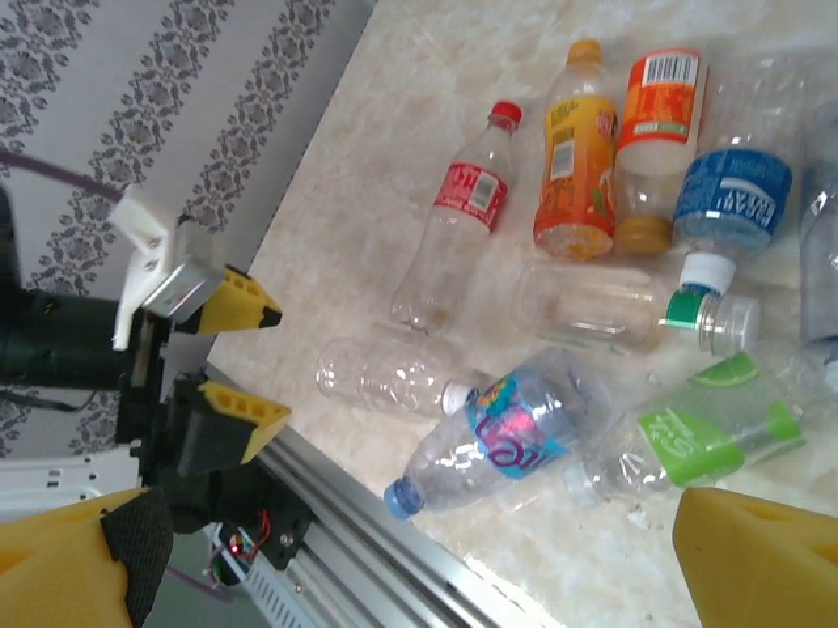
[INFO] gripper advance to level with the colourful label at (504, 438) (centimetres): 21.5
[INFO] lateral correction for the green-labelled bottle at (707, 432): right
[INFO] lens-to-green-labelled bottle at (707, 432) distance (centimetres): 28.9
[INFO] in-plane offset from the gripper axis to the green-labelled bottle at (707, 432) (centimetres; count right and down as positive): (16.3, 11.1)
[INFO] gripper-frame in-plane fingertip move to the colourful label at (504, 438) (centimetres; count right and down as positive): (5.9, 15.6)
